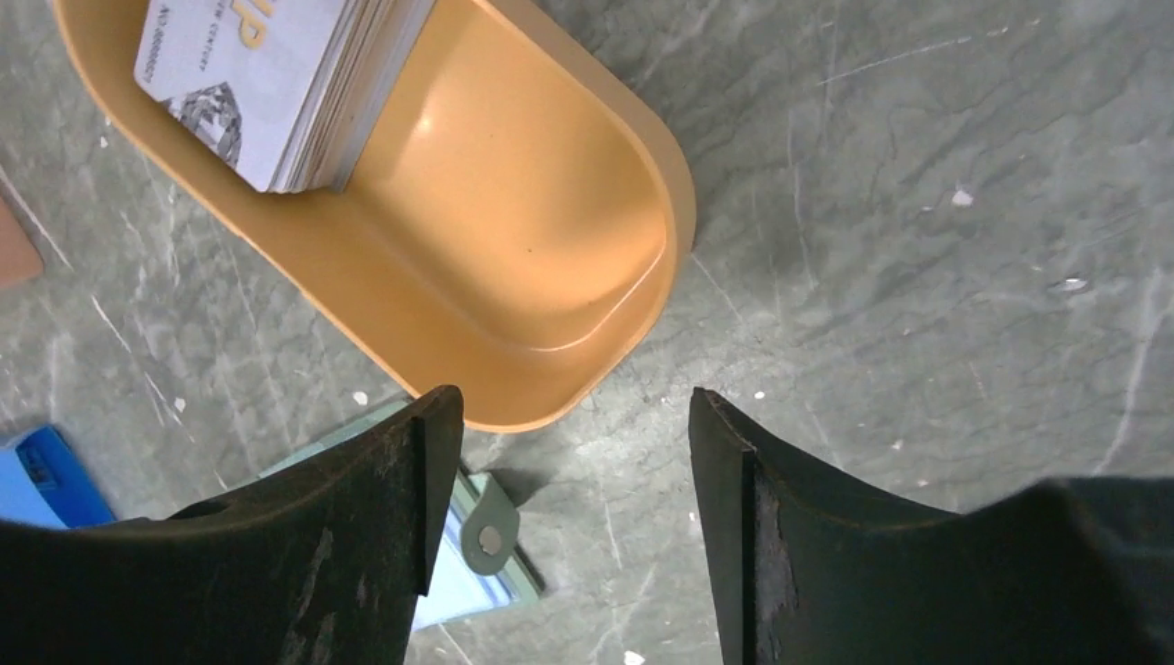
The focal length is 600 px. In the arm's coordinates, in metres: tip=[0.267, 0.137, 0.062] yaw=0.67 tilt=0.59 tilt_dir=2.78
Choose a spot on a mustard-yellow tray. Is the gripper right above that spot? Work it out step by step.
Mustard-yellow tray: pixel (540, 250)
Where the gripper would land: (610, 361)
Error right in the image: about -0.031 m
Error up in the image: about 0.025 m
Image right, in the arm's axes = (cos(yaw), sin(yaw)) = (cos(0.67), sin(0.67)) = (0.784, 0.621)
Image up, in the arm's axes = (-sin(yaw), cos(yaw)) = (-0.621, 0.784)
Move = error right * image right + error up * image up = -0.031 * (0.784, 0.621) + 0.025 * (-0.621, 0.784) = (-0.040, 0.000) m
Target = tip + move = (0.267, 0.137) + (-0.040, 0.000) = (0.227, 0.137) m
Distance to move = sqrt((-0.040)^2 + 0.000^2) = 0.040 m
Lined up (within 0.02 m)? 0.040 >= 0.02, so no
